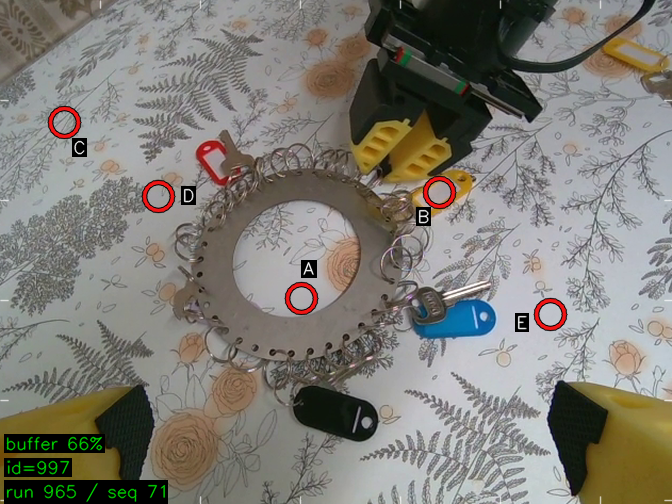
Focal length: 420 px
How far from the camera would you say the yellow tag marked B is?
0.284 metres

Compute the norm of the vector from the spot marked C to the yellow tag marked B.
0.330 metres

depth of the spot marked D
0.317 metres

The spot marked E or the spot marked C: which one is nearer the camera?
the spot marked E

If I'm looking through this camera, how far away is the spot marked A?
0.266 metres

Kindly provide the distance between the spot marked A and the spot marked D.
0.144 metres

